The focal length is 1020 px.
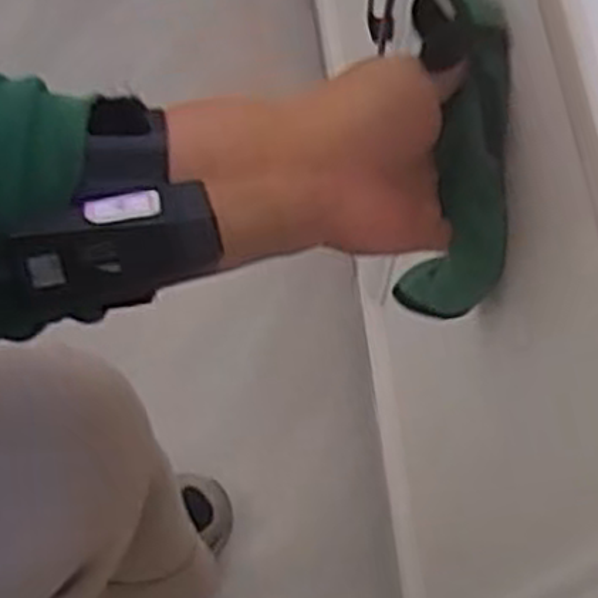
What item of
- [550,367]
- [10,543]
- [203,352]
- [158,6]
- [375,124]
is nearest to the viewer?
[375,124]

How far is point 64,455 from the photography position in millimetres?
519

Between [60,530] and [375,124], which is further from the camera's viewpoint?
[60,530]

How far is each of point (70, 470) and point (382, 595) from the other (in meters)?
0.444

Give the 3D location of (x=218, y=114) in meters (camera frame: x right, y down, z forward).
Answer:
(-0.030, -0.070, 0.381)

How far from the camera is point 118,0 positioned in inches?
43.14

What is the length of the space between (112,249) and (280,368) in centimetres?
60.5

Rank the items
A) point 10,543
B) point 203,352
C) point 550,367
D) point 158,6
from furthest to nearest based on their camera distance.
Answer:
point 158,6 → point 203,352 → point 550,367 → point 10,543

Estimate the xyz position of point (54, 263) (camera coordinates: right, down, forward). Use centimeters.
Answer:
(-8.0, -1.2, 33.5)

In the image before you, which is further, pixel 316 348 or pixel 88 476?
pixel 316 348

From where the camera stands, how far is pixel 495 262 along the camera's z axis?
48.8 cm

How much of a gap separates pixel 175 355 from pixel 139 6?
0.405 m

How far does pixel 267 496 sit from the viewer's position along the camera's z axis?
3.045ft

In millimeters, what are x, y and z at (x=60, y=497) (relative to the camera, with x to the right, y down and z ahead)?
(-120, 99, 517)

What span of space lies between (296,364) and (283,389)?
27 mm

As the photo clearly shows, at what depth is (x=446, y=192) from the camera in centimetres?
46.4

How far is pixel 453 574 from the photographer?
2.879 ft

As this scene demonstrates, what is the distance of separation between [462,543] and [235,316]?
281mm

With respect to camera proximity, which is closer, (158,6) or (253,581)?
(253,581)

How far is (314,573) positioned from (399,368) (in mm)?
195

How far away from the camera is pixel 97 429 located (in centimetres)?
52.5

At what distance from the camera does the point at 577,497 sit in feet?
2.782

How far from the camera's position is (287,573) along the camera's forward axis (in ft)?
2.982
